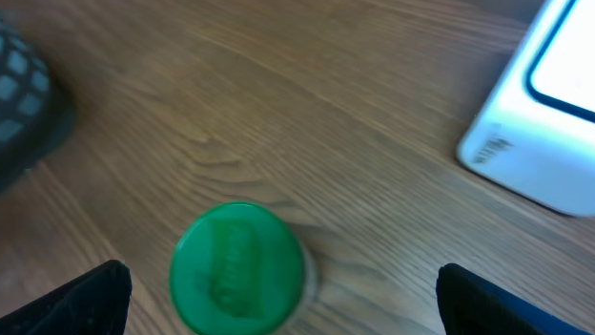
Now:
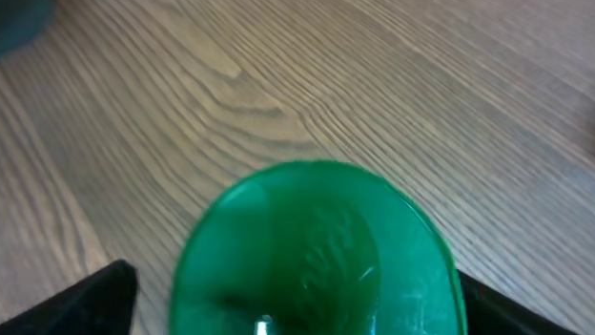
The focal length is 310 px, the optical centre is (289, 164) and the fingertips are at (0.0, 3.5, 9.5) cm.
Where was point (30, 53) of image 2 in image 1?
[65, 150]
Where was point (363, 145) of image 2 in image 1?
[295, 175]
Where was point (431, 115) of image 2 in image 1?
[340, 147]
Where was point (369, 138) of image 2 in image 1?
[299, 170]
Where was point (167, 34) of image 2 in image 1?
[156, 119]
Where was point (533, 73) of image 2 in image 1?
[406, 103]
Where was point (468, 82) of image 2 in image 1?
[363, 118]
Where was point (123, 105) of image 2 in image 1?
[133, 175]
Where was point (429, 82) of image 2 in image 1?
[337, 123]
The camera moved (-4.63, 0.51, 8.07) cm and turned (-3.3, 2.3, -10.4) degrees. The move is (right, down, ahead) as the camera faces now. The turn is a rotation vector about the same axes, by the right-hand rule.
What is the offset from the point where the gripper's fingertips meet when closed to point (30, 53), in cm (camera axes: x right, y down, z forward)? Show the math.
In image 1: (65, 150)
Lens distortion: small
Corrected for the turn = (65, 150) rotated by (3.3, -2.3, 10.4) degrees = (52, 88)
Parallax in y = 88 - 53 = 35 px
Pixels from centre = 88 - 164 = -76 px
Depth = (focal length * move down - pixels from centre * move ahead) / parallax = (310 * 0.51 - (-76) * 8.07) / 35 = (158.1 - (-613.32)) / 35 = 771.42 / 35 = 22.0 cm
Right of the camera: about -18.7 cm
Down from the camera: about -8.0 cm
Offset = (right, down, depth) - fingertips = (-18.7, -8.0, 22.0) - (0.0, 3.5, 9.5) = (-18.7, -11.5, 12.5) cm
Would closing now pinch that exact spot? no
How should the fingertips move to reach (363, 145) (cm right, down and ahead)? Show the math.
In image 1: (295, 175)
Lens distortion: small
Corrected for the turn = (295, 175) rotated by (3.3, -2.3, 10.4) degrees = (282, 157)
Parallax in x = 282 - 363 = -81 px
Pixels from centre = 282 - 289 = -7 px
Depth = (focal length * move right - pixels from centre * move ahead) / parallax = (310 * (-4.63) - (-7) * 8.07) / (-81) = (-1435.3 - (-56.49)) / (-81) = -1378.81 / (-81) = 17.0 cm
Right of the camera = (x - centre x) * depth / focal length = (363 - 289) * 17.0 / 310 = 4.1 cm
Down from the camera = (y - centre y) * depth / focal length = (145 - 164) * 17.0 / 310 = -1.0 cm
Offset = (right, down, depth) - fingertips = (4.1, -1.0, 17.0) - (0.0, 3.5, 9.5) = (4.1, -4.5, 7.5) cm
Would closing now pinch that exact spot? no
